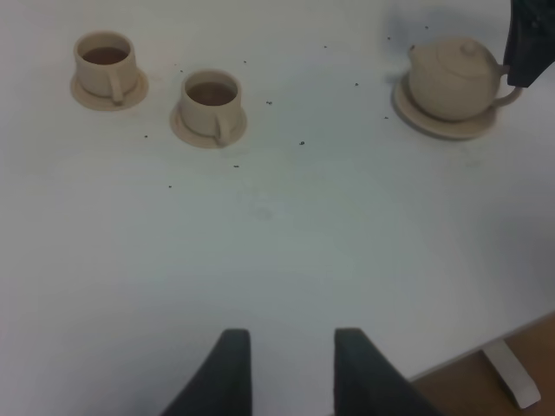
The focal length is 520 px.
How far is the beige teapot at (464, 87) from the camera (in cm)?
49.4
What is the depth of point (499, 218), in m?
0.459
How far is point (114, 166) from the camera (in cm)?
44.5
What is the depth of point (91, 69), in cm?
46.4
